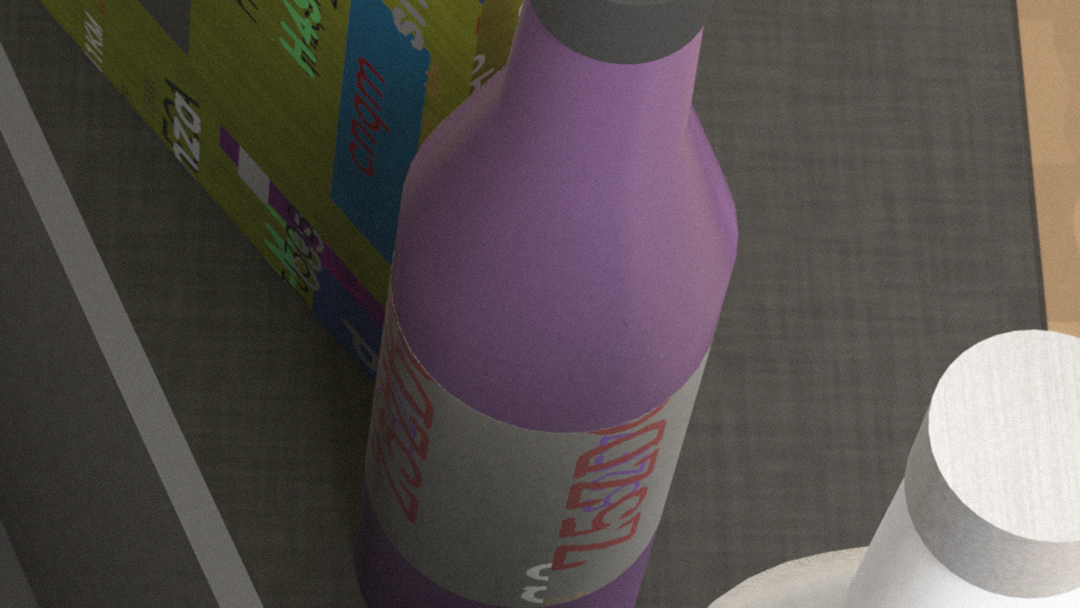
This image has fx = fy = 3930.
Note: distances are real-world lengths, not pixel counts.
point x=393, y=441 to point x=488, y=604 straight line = 5 cm.
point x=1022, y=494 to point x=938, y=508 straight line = 1 cm.
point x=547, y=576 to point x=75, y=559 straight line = 9 cm.
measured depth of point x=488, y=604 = 76 cm.
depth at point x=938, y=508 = 50 cm.
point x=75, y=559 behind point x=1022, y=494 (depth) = 24 cm.
